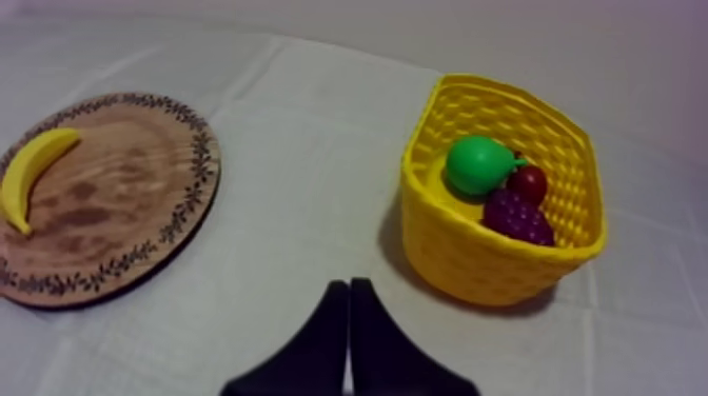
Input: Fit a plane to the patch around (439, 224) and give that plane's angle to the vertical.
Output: 9 degrees
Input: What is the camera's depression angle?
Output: 47 degrees
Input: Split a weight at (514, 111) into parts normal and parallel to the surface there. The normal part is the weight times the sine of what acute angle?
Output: 5 degrees
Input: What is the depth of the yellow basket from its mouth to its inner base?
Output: 4.1 in
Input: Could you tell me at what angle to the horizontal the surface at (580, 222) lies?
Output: 77 degrees
